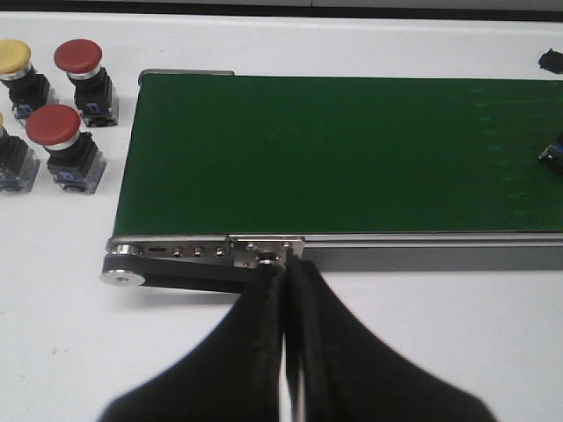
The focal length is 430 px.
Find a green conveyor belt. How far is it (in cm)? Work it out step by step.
Position in the image: (235, 154)
Edges: (128, 155), (537, 155)
Size in the image = 537 - 128 = 409 px
Actual size ≈ 31.5 cm
Distance = focal length × actual size / size in the image = 430 × 31.5 / 409 = 33.1 cm
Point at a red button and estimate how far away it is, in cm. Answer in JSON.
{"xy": [79, 56], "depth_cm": 36.2}
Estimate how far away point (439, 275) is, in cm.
35.8
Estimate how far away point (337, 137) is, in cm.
34.0
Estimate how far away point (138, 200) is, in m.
0.302
